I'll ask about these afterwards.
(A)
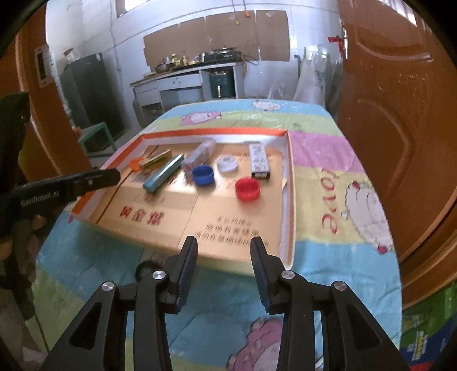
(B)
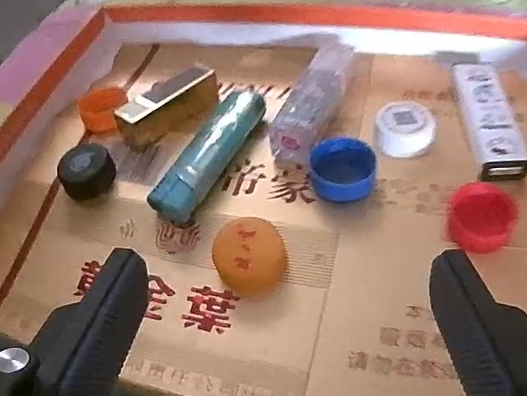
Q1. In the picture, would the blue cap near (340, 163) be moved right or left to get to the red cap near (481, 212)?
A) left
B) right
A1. B

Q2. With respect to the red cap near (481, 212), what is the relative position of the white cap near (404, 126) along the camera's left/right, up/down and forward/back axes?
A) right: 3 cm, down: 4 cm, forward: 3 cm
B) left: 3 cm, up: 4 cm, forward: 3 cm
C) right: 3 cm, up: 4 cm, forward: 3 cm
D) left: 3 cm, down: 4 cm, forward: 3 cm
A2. B

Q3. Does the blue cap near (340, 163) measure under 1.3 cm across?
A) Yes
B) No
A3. B

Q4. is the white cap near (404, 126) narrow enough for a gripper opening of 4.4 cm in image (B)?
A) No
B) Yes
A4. B

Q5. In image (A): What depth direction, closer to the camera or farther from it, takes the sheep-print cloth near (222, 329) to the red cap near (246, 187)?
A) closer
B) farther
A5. B

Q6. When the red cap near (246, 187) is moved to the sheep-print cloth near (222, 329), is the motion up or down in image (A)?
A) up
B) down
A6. B

